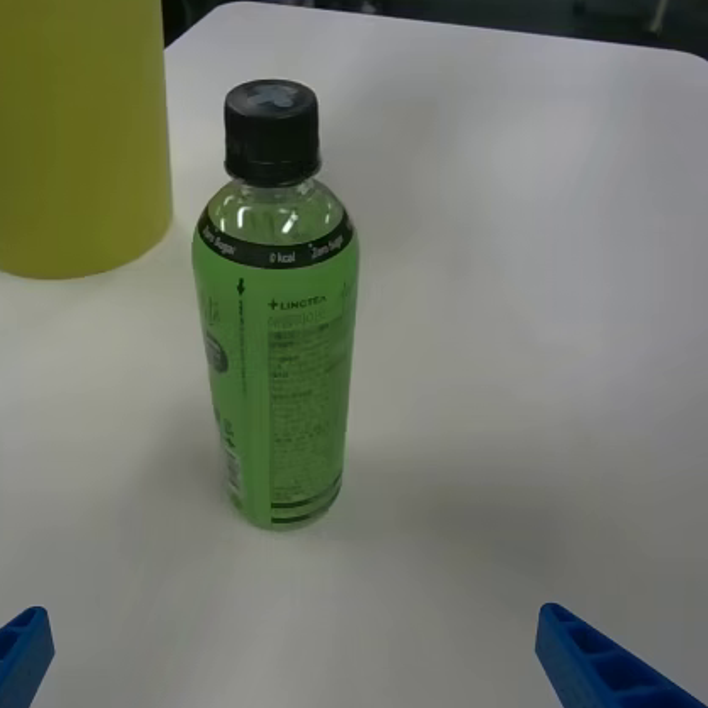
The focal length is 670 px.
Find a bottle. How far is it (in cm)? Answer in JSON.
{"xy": [275, 268], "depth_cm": 22.5}
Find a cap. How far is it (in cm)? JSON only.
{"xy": [268, 132], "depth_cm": 20.3}
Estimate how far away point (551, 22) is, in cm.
285.8
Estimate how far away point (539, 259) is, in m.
0.50
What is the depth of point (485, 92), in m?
0.69
